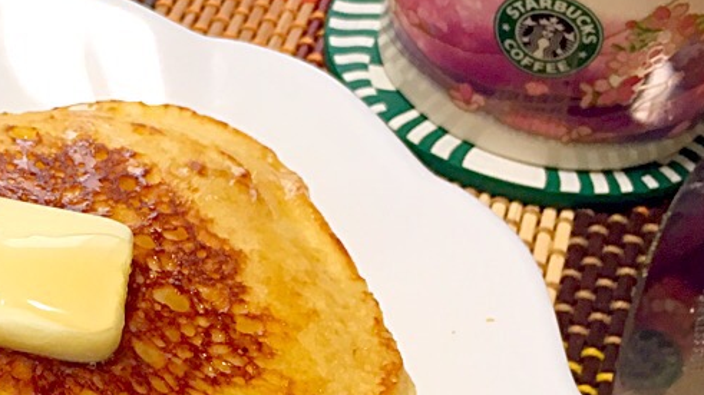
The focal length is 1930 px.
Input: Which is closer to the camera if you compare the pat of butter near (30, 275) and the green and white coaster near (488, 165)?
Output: The pat of butter.
